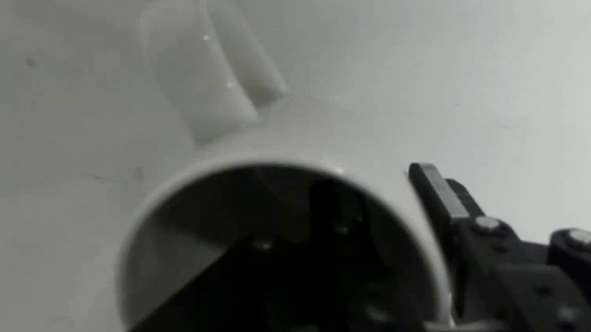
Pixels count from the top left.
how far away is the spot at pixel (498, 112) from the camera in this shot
about 19.6 centimeters
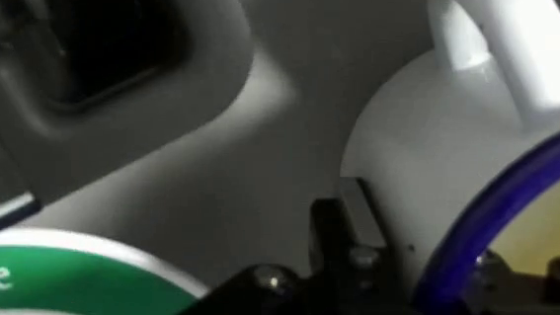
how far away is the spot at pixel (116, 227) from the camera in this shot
about 19.8 centimeters
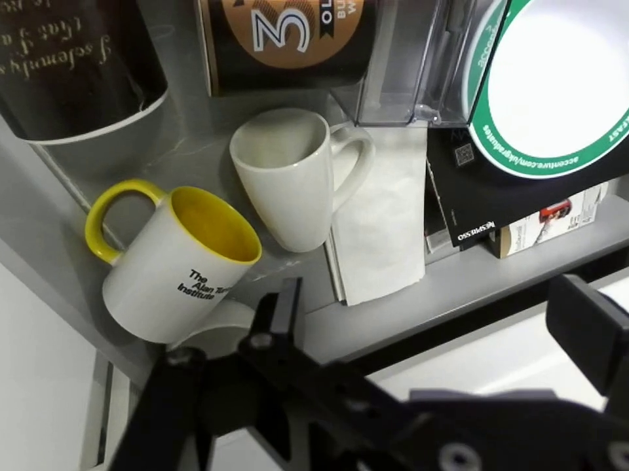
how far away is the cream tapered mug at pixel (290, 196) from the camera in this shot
about 31.4 centimeters
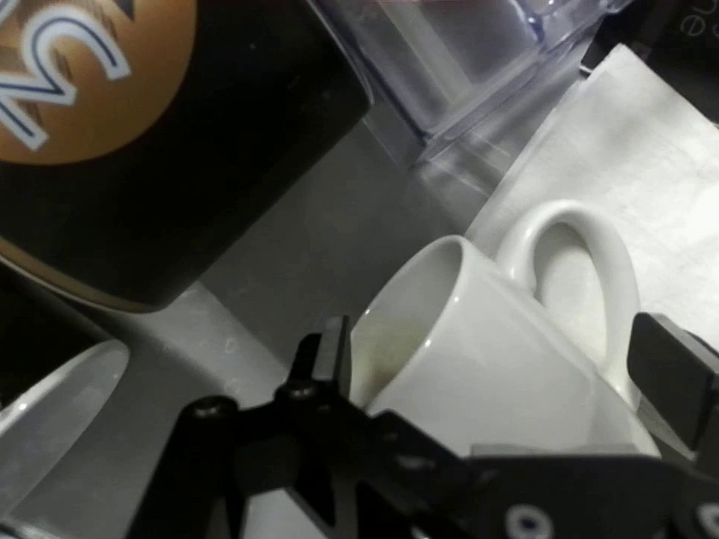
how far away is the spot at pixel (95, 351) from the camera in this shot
about 16.0 centimeters
